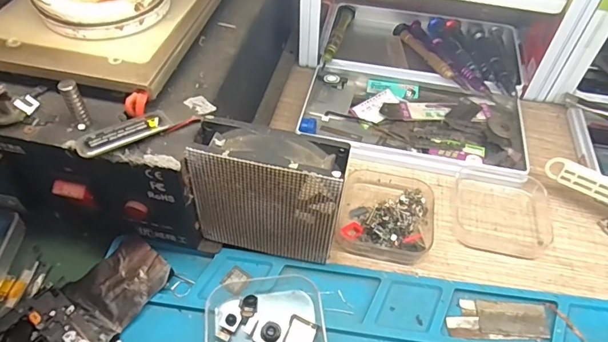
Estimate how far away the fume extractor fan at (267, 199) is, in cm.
24.9
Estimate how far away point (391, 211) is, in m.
0.289
